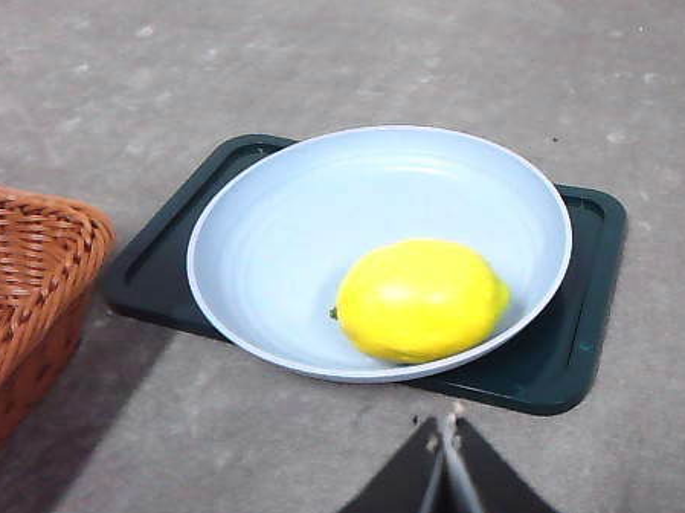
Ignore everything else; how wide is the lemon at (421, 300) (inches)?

2.9 in.

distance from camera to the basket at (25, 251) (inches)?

13.9 in.

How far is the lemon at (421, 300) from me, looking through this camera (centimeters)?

29.2 cm.

